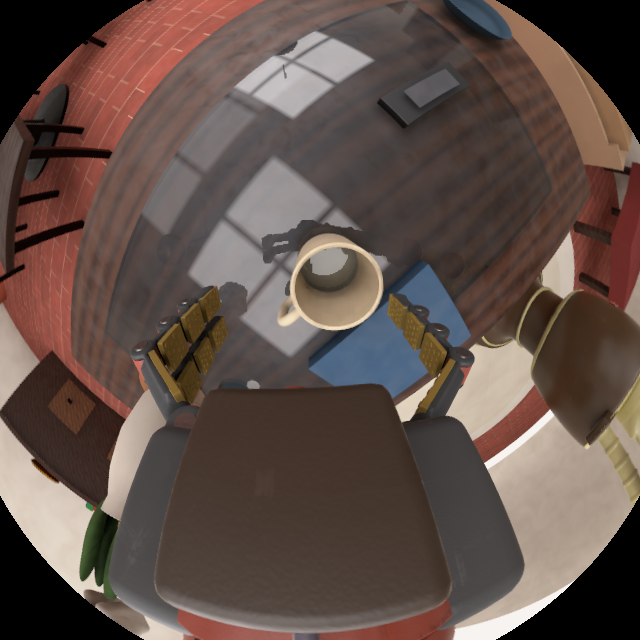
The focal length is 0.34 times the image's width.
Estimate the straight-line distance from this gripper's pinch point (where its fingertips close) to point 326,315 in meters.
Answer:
0.069

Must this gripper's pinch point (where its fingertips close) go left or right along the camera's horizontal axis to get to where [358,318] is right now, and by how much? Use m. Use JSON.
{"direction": "right", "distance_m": 0.050}

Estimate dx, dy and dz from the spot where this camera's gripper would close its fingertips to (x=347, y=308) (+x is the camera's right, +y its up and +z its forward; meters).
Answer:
(0.042, 0.002, 0.075)

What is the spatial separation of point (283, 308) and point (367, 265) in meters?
0.108

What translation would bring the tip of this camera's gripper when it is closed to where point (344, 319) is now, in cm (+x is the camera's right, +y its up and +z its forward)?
(3.7, -1.0, 5.8)

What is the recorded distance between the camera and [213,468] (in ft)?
0.066

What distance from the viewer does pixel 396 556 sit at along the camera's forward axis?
0.44 inches

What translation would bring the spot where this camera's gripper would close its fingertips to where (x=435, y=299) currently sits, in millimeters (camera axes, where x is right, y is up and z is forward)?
(175, 19, 114)

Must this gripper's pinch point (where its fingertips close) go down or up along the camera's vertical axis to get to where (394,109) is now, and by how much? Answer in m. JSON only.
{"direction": "up", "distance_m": 0.242}

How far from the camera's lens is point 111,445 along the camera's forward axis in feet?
3.283

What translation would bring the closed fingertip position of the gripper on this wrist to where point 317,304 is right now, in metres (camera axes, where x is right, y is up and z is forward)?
(0.009, 0.007, 0.082)

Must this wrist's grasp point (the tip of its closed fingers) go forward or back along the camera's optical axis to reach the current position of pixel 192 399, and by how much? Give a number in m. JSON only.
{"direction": "back", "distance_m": 0.061}

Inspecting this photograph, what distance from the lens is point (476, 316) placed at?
1.094ft

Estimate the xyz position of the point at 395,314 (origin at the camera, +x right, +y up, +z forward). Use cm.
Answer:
(5.6, 0.4, 15.8)

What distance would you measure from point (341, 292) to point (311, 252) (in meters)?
0.111

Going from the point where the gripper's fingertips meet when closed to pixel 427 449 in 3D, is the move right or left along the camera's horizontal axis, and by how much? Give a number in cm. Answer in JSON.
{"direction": "right", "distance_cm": 3.6}

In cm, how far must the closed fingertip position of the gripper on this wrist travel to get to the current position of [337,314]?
7.6

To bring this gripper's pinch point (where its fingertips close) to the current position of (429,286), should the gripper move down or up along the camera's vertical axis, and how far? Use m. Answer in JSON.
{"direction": "up", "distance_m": 0.035}

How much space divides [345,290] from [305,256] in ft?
0.365

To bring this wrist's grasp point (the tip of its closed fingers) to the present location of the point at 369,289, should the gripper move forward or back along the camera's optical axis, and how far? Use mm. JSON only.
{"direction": "forward", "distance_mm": 58}
